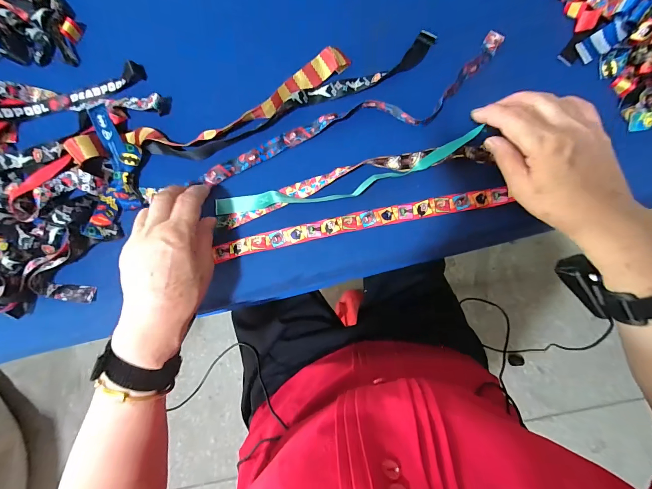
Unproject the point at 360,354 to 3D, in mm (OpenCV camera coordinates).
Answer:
(46, 149, 426)

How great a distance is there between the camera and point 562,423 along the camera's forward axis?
101.0 centimetres

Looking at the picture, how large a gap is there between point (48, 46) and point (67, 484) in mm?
488

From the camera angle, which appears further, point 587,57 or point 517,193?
point 587,57

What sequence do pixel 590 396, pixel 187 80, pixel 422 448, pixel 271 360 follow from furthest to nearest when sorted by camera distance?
pixel 590 396
pixel 271 360
pixel 187 80
pixel 422 448

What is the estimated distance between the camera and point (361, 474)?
202 mm

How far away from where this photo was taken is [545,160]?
0.907ft

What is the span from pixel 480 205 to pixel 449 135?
3.58 inches

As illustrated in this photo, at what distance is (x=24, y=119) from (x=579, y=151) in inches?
23.91

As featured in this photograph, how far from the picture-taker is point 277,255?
0.360 m

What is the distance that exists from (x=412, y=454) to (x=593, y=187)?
0.263 metres

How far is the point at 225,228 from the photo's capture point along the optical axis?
1.222 ft

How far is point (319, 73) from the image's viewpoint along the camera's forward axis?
0.377 metres

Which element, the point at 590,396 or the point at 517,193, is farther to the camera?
the point at 590,396

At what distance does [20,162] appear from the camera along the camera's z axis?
369 mm

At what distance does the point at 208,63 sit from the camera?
1.393 feet

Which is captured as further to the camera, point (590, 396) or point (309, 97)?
point (590, 396)

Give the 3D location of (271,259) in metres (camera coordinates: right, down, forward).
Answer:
(-0.063, 0.018, 0.360)

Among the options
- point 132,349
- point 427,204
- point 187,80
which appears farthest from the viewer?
point 187,80

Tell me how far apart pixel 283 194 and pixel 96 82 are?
0.280 metres

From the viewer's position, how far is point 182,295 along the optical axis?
28.3cm

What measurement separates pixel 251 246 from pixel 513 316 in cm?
103.2

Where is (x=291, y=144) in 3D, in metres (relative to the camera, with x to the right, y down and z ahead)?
(-0.041, -0.120, 0.379)
